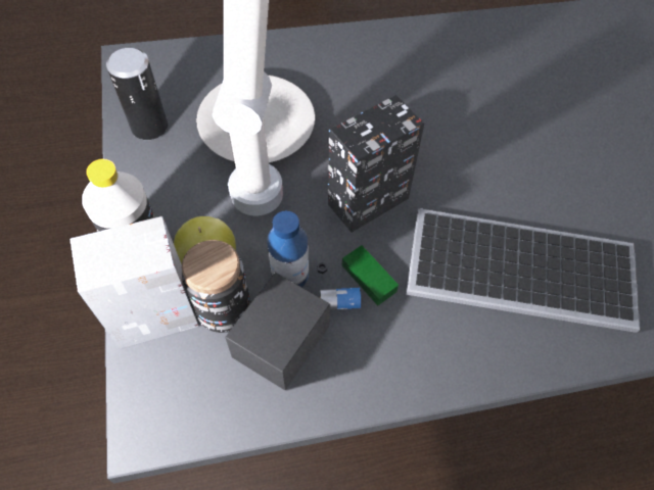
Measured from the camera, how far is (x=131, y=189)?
76.3 cm

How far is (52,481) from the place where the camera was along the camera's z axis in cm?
159.3

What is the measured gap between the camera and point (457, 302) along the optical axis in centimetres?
83.2

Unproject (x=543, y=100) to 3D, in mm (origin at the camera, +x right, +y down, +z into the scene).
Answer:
(344, -230, 1014)

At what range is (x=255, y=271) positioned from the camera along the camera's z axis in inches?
33.71

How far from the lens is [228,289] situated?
726mm

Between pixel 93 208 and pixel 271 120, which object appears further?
pixel 271 120

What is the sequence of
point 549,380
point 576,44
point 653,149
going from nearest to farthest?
point 549,380 → point 653,149 → point 576,44

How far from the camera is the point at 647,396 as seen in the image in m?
1.699

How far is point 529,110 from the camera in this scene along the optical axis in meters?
1.003

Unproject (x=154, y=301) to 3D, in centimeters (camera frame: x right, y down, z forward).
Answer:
(-18.9, 6.3, 72.9)

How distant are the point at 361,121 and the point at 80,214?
4.669 ft

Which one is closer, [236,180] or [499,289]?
[499,289]

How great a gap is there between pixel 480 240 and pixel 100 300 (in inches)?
18.84

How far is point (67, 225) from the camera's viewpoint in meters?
1.952

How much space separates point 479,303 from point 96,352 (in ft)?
4.095

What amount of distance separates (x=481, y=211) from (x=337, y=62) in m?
0.349
